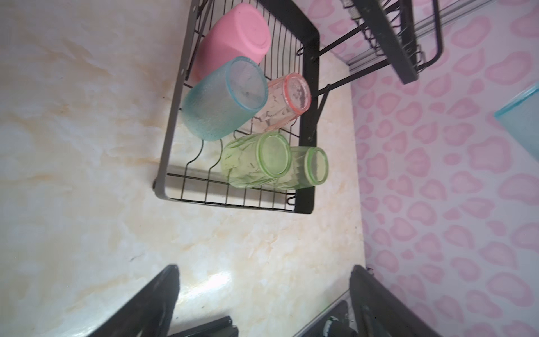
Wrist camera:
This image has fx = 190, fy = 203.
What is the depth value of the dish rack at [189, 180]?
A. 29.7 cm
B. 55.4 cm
A. 29.7 cm
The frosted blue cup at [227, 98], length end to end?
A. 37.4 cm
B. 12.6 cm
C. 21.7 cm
B. 12.6 cm
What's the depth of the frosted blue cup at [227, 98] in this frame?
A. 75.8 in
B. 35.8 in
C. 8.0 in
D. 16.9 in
C. 8.0 in
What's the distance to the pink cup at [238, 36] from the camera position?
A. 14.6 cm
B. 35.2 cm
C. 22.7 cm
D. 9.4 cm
C. 22.7 cm
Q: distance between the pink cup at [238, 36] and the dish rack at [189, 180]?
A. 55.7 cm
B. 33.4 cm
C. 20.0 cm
C. 20.0 cm
